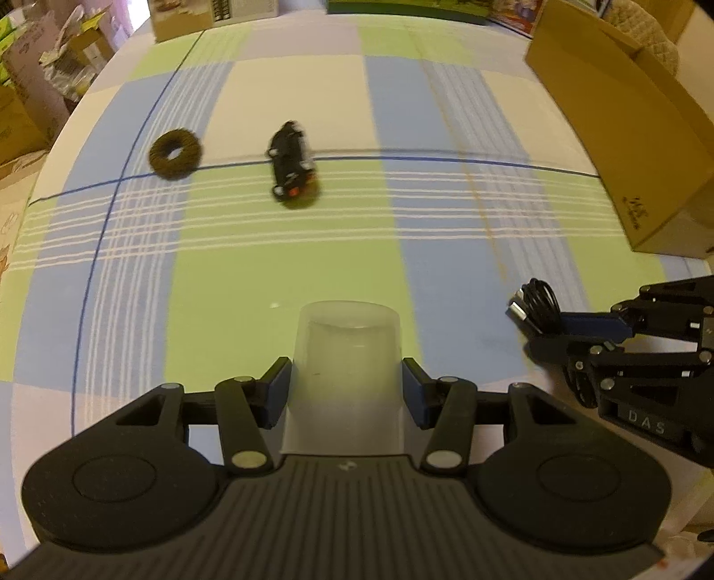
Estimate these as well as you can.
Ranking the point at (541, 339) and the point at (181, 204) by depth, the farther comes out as the point at (181, 204).
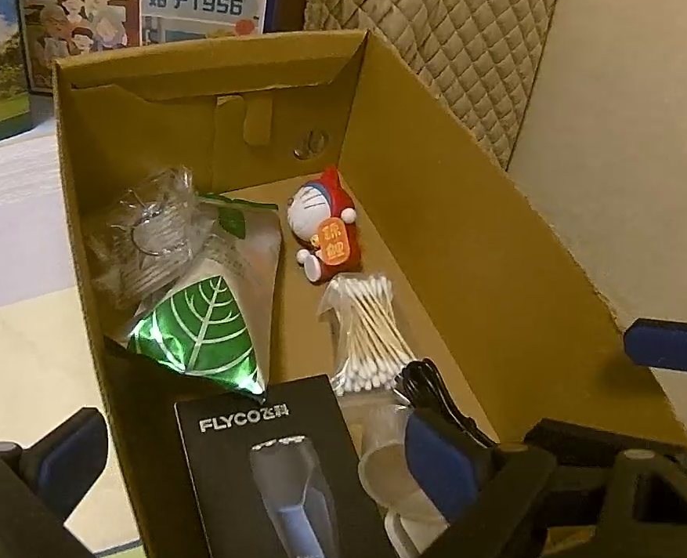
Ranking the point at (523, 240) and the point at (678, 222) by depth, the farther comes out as the point at (678, 222).
